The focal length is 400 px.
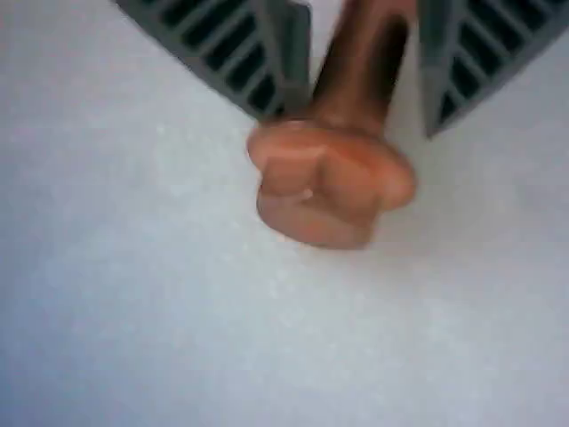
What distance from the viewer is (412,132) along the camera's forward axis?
0.388ft

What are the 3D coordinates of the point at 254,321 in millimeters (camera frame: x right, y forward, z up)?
(-10, 139, -37)

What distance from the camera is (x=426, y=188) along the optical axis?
4.80 inches

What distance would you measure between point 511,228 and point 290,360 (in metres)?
0.084

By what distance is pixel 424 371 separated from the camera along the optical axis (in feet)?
0.450

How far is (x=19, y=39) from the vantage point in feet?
0.399

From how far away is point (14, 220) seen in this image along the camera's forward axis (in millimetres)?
139

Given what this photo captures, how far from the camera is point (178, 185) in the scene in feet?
0.422

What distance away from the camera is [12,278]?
14.6 cm

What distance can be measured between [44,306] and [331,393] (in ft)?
0.356

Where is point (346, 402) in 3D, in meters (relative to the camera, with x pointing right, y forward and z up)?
(0.022, 0.144, -0.067)

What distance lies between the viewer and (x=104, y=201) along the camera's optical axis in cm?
13.3

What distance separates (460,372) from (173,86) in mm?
131

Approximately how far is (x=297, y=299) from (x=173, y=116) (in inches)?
2.78

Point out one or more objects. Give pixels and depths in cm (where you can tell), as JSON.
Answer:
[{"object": "copper bolt", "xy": [333, 183]}, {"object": "white mat", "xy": [133, 310], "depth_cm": 14.3}]
